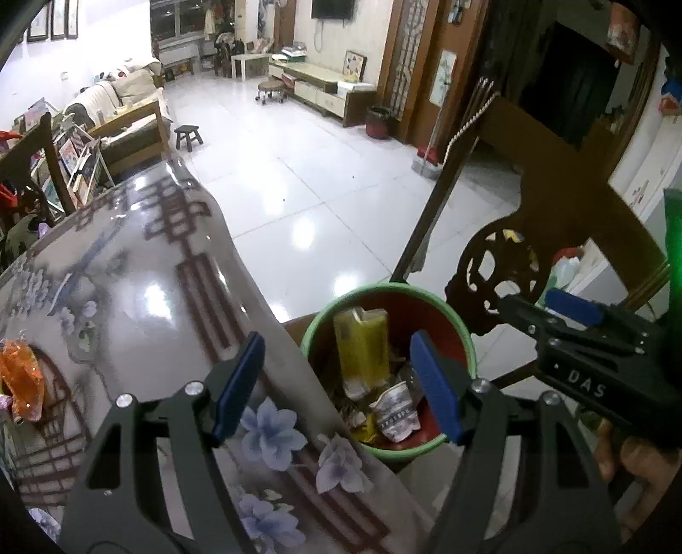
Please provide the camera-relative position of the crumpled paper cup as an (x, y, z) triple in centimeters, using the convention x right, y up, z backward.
8.6, -21.3, -33.7
